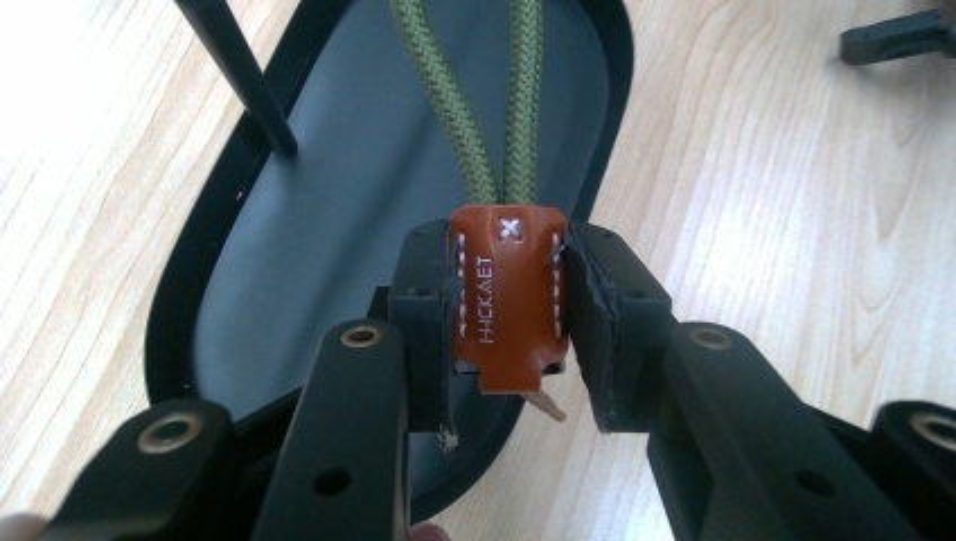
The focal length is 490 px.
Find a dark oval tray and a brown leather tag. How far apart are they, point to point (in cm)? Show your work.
Dark oval tray: at (282, 258), depth ≈ 22.4 cm
Brown leather tag: at (506, 237), depth ≈ 9.5 cm
Offset in the image plane ≈ 9.5 cm
Depth offset = 22.4 - 9.5 = 12.9 cm
Total distance = √(offset in the image plane² + depth offset²) = √(9.5² + 12.9²) = 16.0 cm
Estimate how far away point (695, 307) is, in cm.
24.6
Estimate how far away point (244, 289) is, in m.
0.220
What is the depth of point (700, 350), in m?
0.073
